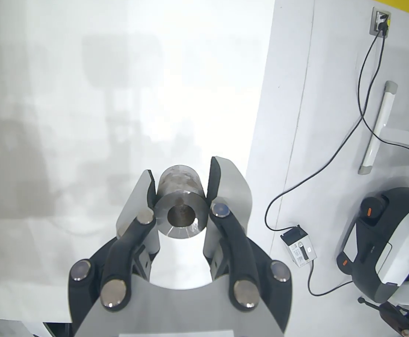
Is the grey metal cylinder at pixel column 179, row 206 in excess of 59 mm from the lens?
yes

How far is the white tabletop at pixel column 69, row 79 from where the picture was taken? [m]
0.148 m

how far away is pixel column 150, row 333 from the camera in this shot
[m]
0.053 m

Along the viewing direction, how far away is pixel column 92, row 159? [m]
0.179 m

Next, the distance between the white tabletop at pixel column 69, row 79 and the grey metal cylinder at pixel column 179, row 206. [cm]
15.6 cm

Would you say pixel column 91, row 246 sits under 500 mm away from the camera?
yes

